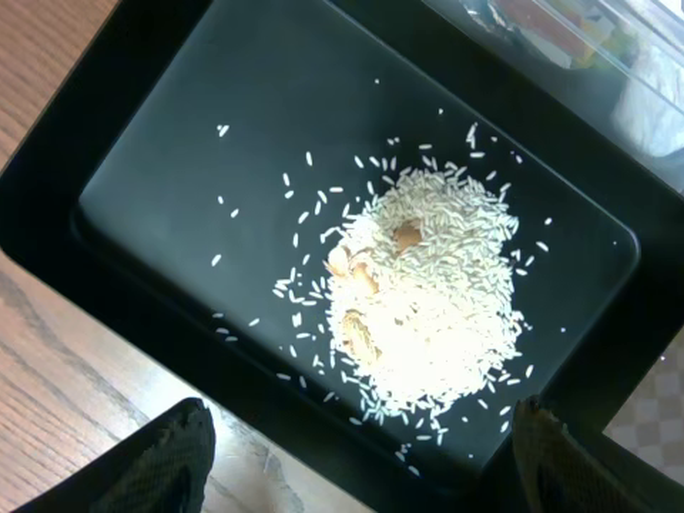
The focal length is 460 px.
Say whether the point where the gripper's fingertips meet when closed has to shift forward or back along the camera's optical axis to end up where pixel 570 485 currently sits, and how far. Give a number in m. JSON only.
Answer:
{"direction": "back", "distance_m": 0.026}

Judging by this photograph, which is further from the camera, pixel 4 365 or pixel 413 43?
pixel 4 365

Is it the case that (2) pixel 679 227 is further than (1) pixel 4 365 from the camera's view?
No

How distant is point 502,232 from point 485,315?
4.2cm

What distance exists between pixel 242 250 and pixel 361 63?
108mm

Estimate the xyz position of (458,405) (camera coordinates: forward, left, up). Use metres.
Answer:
(0.233, -0.059, -0.076)

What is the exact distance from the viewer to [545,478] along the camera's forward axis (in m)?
0.079

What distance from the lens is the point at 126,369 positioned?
0.239m

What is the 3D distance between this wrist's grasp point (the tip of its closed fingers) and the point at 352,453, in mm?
143

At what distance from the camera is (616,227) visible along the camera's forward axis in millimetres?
226

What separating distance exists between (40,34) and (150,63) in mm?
62

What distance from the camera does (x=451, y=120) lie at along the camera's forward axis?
0.736 ft

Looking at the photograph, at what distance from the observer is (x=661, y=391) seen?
231 mm

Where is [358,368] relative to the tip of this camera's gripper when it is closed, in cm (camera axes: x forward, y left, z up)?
(13.6, -0.6, -2.2)

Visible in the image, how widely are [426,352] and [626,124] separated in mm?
137

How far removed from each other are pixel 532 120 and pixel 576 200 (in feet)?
0.161

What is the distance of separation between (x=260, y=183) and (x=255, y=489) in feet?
0.517

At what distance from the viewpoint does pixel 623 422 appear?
232 mm

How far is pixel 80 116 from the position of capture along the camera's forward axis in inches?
8.06

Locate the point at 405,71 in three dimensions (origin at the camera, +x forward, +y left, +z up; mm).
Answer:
(224, -31, 90)

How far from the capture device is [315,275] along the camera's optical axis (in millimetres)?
230

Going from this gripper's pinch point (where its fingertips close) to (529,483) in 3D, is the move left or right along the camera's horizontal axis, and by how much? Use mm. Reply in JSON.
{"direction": "right", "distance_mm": 33}

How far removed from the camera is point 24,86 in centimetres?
23.2

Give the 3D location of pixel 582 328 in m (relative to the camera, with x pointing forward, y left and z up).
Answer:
(0.230, -0.122, -0.037)
